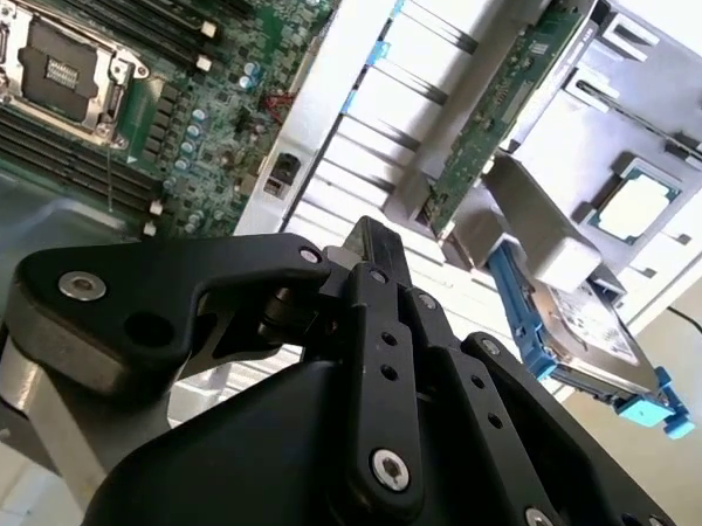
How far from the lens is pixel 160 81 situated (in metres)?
0.312

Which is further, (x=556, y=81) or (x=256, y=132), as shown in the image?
(x=256, y=132)

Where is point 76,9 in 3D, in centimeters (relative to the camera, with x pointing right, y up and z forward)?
(-17.3, 16.0, 28.9)

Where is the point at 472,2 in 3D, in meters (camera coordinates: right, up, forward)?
(0.080, 0.173, 0.303)

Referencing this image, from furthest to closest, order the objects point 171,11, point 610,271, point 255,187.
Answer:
point 610,271
point 171,11
point 255,187

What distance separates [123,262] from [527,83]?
9.99 inches

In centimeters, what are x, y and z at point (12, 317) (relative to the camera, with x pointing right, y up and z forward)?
(-4.9, -0.8, 6.7)

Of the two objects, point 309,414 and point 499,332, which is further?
point 499,332

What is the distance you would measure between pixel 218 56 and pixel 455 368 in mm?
277

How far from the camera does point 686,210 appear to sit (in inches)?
14.95

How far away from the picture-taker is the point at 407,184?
36.7 centimetres

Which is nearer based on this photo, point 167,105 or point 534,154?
point 167,105

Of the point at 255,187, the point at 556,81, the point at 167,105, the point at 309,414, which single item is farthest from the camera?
the point at 167,105

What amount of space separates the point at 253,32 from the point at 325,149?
3.67 inches

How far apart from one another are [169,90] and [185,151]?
4.4 cm

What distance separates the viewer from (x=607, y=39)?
0.287 meters

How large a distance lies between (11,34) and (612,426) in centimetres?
216.5

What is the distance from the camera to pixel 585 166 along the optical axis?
35.4 cm

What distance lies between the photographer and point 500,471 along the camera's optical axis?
7.0cm

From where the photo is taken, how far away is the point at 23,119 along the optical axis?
327 mm

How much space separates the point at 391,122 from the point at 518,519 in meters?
0.316

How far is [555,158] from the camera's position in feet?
1.152

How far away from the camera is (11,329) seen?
2.67 inches
